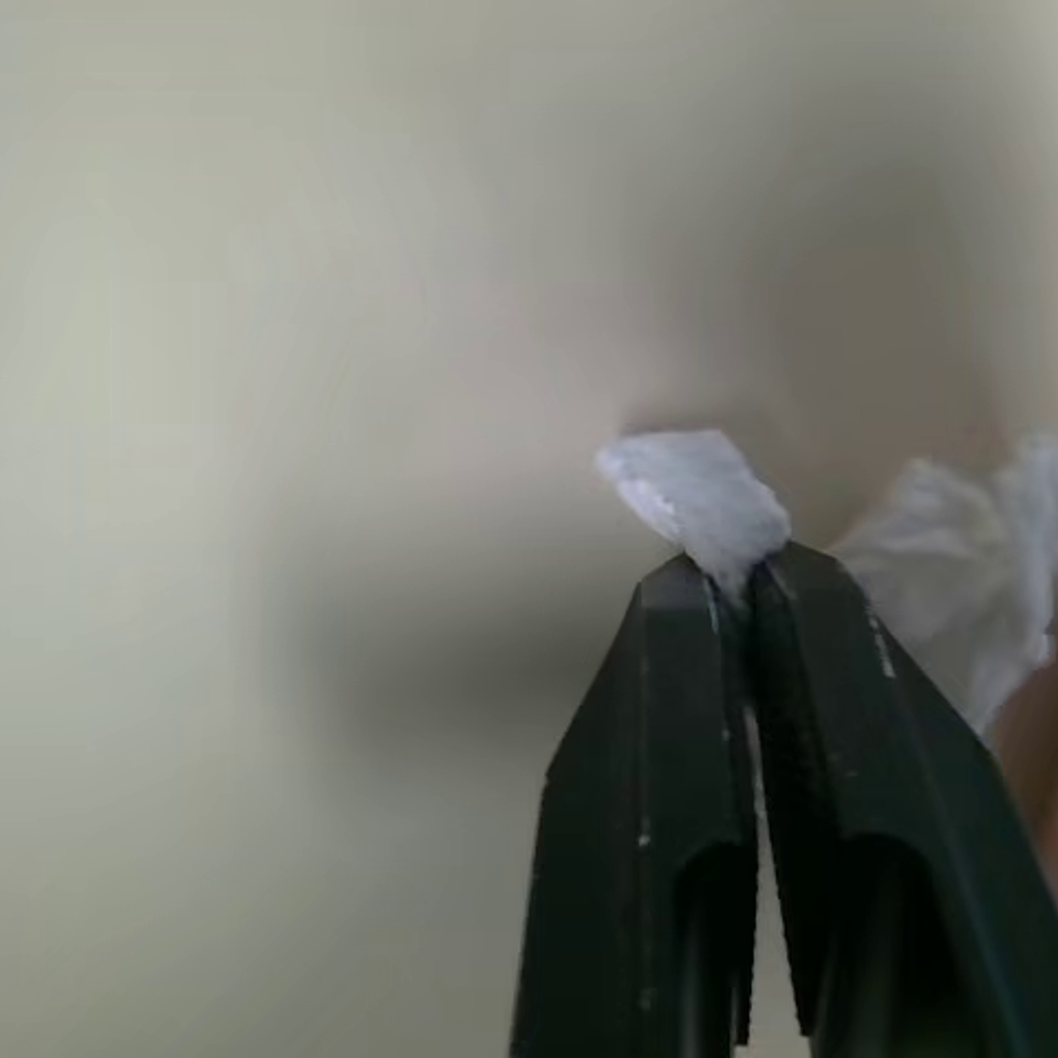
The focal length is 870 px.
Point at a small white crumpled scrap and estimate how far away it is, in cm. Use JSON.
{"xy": [695, 497], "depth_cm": 9.3}
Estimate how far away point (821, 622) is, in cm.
7.3
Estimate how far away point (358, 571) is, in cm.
9.5
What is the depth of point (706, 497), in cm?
9.3
